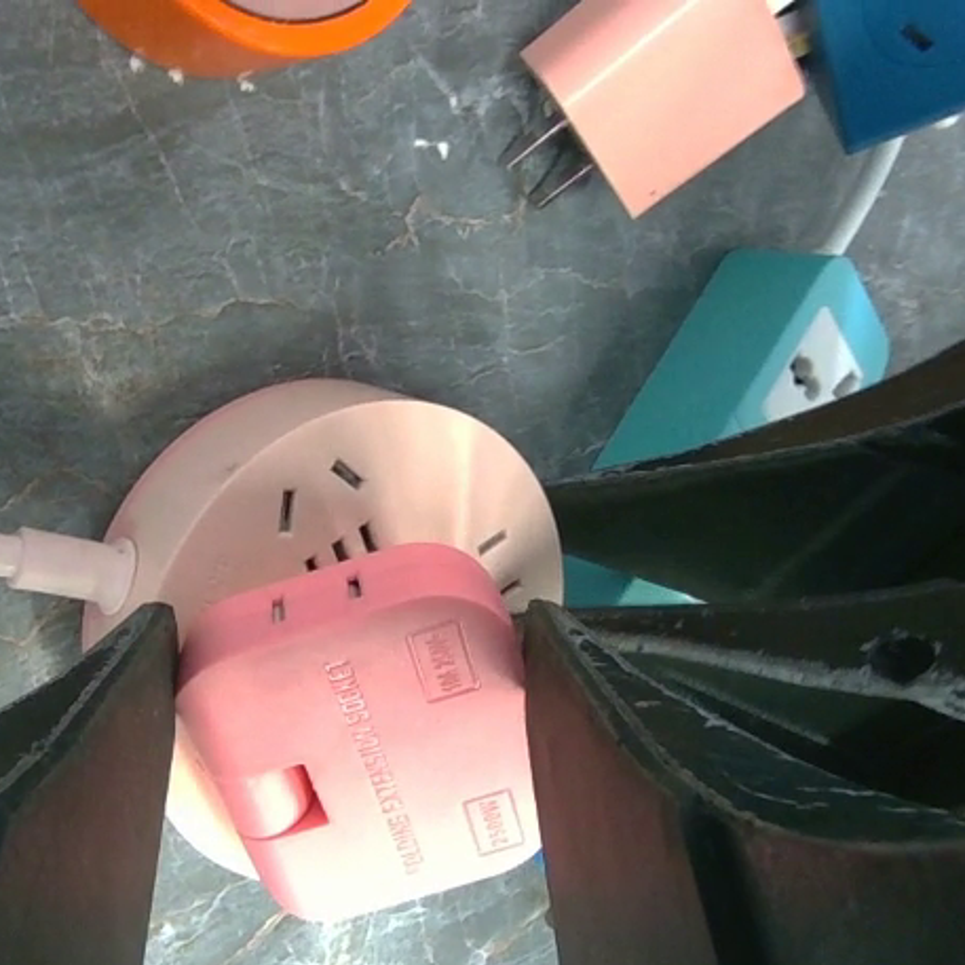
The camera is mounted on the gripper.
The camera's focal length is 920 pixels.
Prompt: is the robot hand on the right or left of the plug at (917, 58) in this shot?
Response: left

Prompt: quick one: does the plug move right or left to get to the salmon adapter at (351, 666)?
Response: left

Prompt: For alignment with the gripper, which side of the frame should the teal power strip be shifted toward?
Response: left

